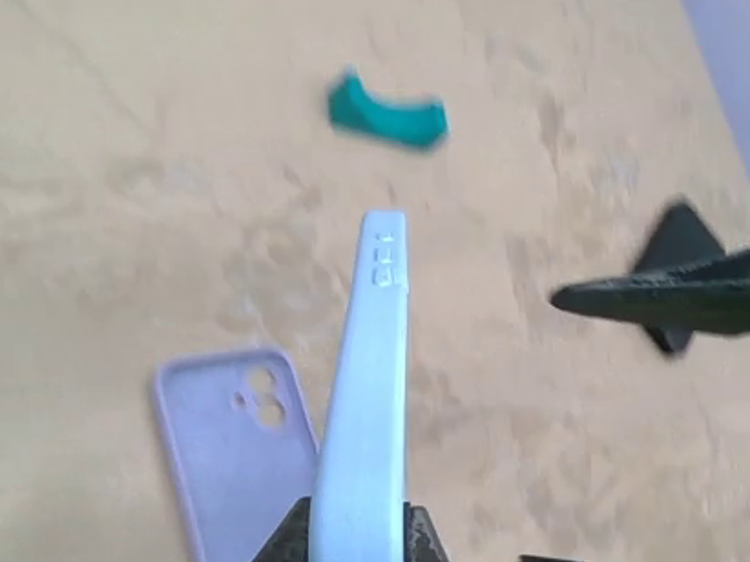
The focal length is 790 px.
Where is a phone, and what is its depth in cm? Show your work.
Location: (365, 473)
Edges: (311, 513), (406, 515)
Apparent size = sqrt((406 - 311)**2 + (515 - 513)**2) = 95 px
Real size ~ 1.2 cm
Depth = focal length * real size / apparent size = 790 * 1.2 / 95 = 10.0 cm
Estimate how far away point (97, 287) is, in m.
0.372
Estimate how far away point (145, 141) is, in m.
0.407
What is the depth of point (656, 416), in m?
0.599
